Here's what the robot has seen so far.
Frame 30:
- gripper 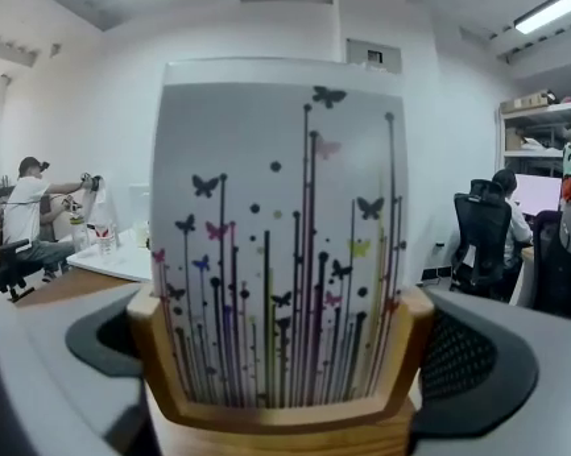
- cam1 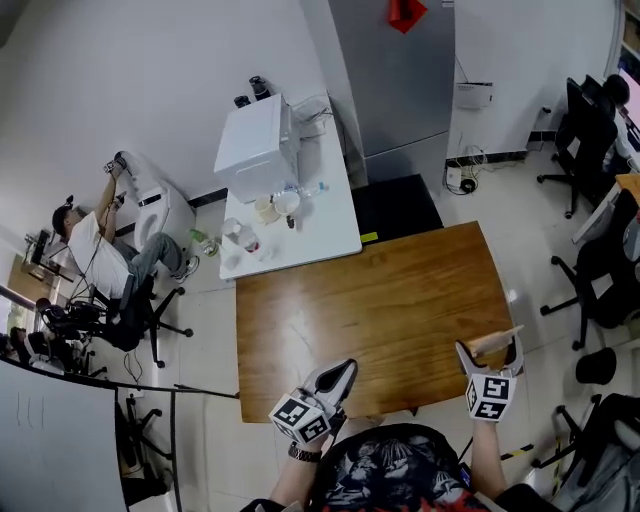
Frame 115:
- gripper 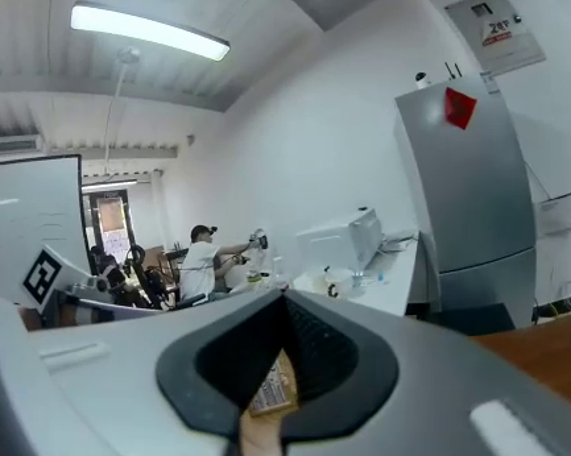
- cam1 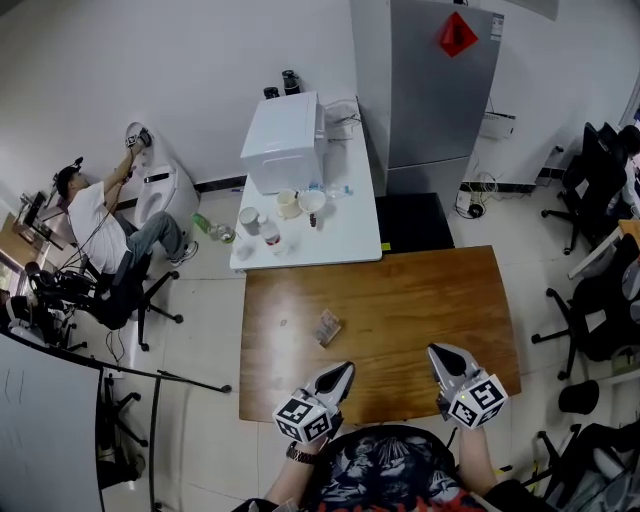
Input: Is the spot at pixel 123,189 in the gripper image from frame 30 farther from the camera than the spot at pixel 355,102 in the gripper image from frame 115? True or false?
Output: True
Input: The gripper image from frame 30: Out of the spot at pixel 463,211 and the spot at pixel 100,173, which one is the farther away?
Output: The spot at pixel 100,173
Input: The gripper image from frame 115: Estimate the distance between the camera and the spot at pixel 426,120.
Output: 71 centimetres
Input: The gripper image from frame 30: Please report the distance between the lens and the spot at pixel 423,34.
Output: 107 centimetres
